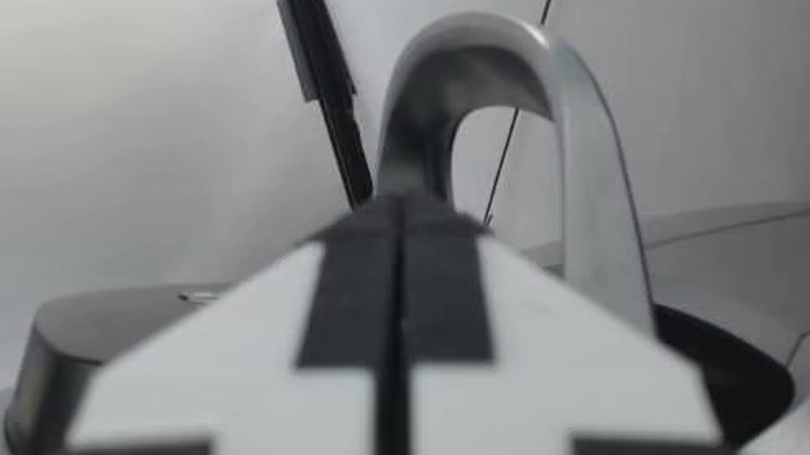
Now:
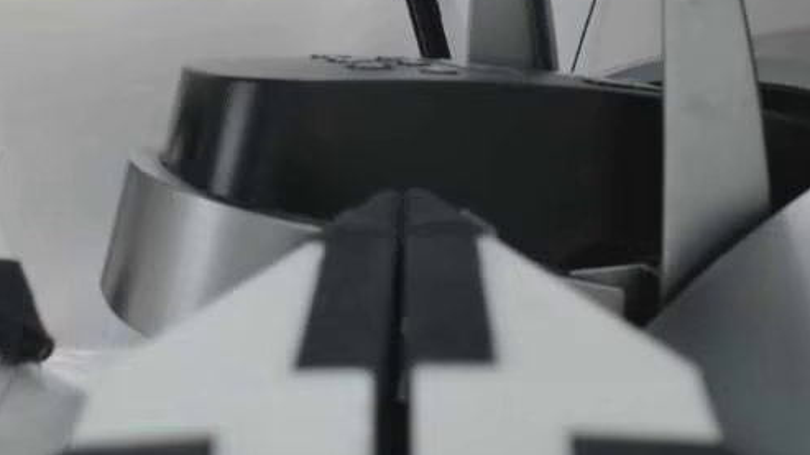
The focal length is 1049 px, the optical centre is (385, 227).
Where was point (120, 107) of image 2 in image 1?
[32, 228]
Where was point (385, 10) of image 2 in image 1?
[304, 129]
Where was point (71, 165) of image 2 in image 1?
out of view
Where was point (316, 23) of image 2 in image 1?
[234, 144]
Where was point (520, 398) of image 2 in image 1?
on the gripper
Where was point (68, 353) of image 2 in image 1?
out of view
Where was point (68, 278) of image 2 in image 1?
out of view
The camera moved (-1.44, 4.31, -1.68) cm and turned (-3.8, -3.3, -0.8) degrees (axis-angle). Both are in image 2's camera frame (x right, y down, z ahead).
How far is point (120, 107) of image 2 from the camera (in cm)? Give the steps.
Same point in image 1: (32, 228)
Lens distortion: small
Without the rotation = (32, 228) rotated by (3.8, 3.3, 0.8) degrees = (98, 154)
Shift in y = 154 - 107 = 47 px
Pixels from centre = 154 - 227 = -73 px
Depth = (focal length * move down - pixels from centre * move ahead) / shift = (1049 * 4.31 - (-73) * (-1.68)) / 47 = (4521.19 - 122.64) / 47 = 4398.55 / 47 = 93.6 cm
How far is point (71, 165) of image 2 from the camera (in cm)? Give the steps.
Same point in image 1: out of view, so can't triangulate
Depth ≈ 95.4 cm
